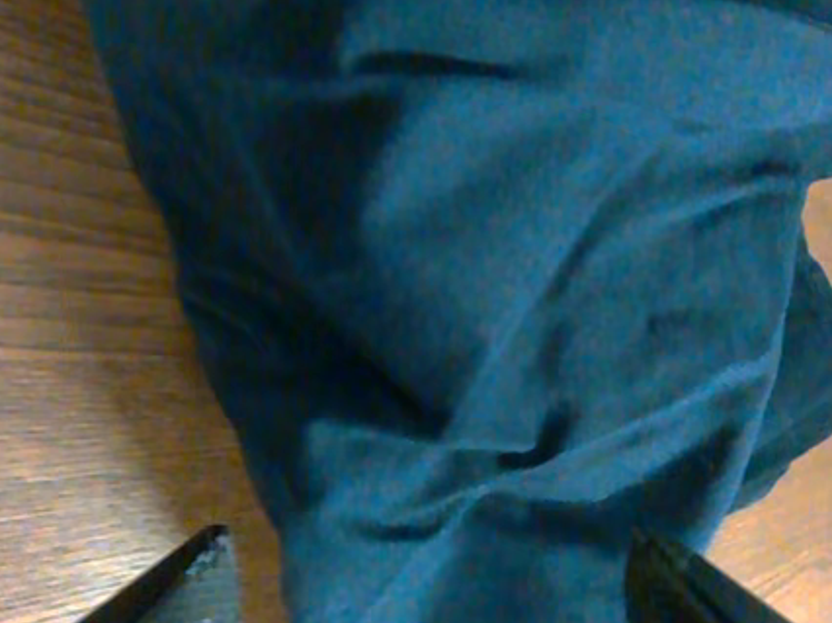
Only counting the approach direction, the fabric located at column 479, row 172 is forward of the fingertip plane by 0.062 m.
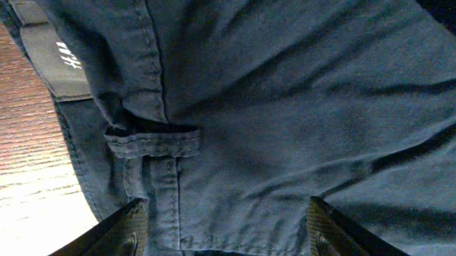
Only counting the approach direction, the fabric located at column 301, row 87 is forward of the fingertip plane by 0.053 m.
